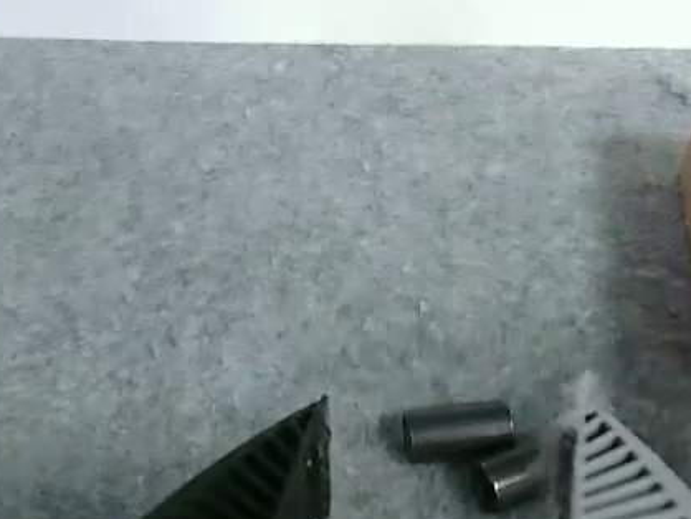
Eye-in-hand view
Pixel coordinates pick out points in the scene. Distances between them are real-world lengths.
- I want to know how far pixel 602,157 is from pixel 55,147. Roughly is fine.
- Around 265 millimeters
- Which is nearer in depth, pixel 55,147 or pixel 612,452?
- Pixel 612,452
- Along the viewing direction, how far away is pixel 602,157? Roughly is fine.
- Around 360 millimeters
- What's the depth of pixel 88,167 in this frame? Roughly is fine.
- Around 360 millimeters
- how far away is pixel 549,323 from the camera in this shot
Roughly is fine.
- Around 283 millimeters
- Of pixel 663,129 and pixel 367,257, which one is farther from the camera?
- Pixel 663,129
